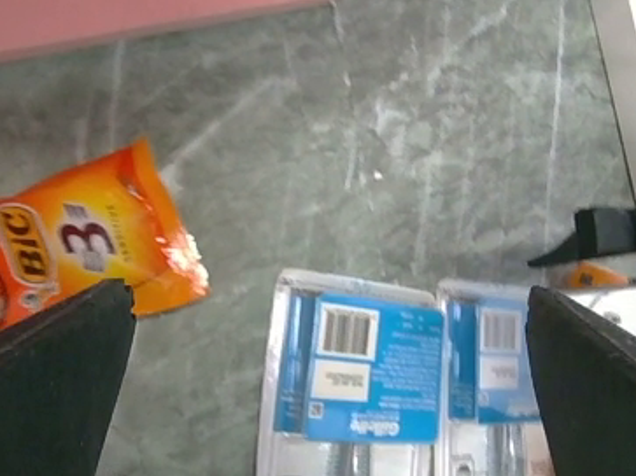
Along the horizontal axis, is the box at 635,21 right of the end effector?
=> yes
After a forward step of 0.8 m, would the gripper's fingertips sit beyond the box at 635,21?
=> yes
